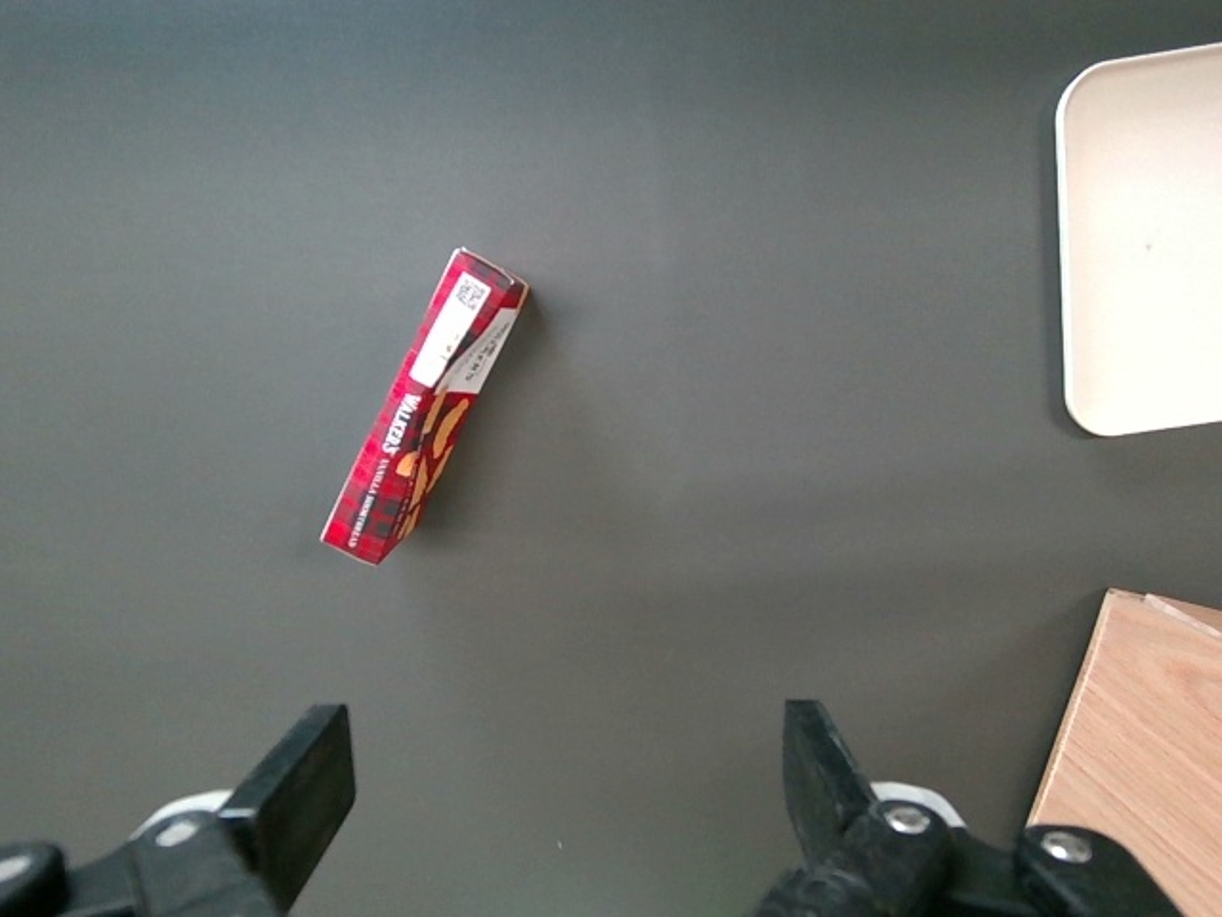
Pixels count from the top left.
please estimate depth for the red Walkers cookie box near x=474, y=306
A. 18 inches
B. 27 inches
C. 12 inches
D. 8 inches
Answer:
A.
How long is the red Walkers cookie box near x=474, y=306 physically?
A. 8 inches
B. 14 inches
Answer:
A.
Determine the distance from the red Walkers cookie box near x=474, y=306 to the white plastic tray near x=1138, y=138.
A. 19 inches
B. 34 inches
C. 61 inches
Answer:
A.
